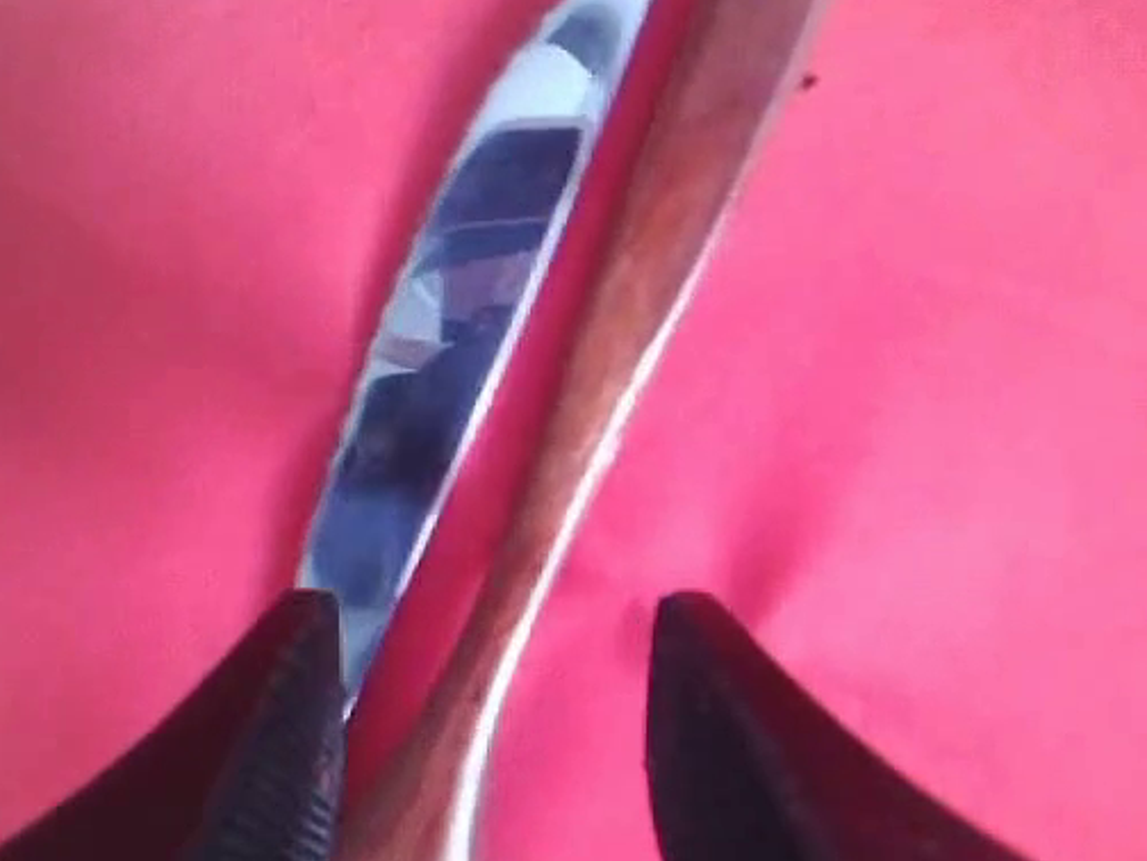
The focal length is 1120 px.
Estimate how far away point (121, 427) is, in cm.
14.5
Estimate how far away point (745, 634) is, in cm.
10.5
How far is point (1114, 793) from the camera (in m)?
0.146
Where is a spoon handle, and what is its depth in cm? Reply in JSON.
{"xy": [654, 247], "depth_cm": 13.9}
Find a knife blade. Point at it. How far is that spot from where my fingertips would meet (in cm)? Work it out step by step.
Where the fingertips would meet: pixel (504, 676), depth ≈ 12.0 cm
Knife blade: pixel (472, 292), depth ≈ 14.1 cm
Forward = object depth - fingertip depth = 14.1 - 12.0 = 2.1 cm
Right of the fingertips ≈ -0.4 cm
Down from the fingertips ≈ -4.2 cm
Straight-line distance = √(forward² + right² + down²) = √(2.1² + (-0.4)² + (-4.2)²) = 4.7 cm
